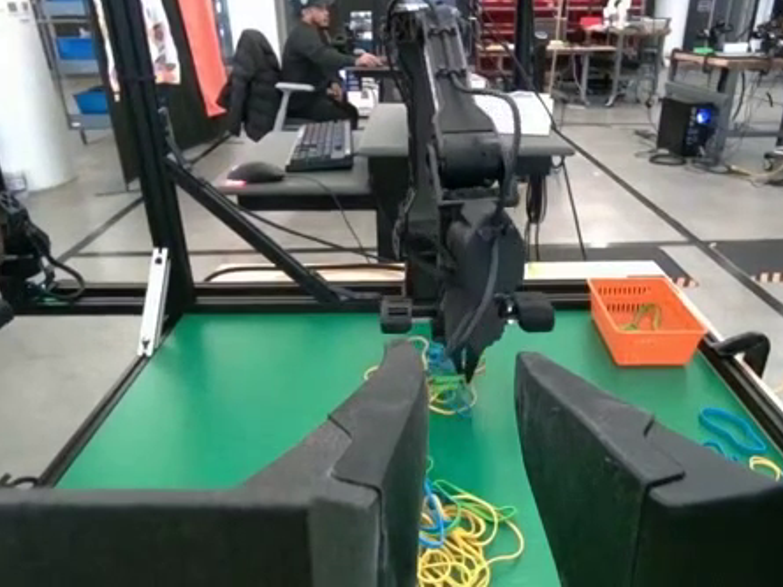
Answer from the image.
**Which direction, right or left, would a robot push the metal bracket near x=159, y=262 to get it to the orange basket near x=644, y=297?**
right

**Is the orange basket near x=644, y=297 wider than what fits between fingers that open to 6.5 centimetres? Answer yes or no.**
yes

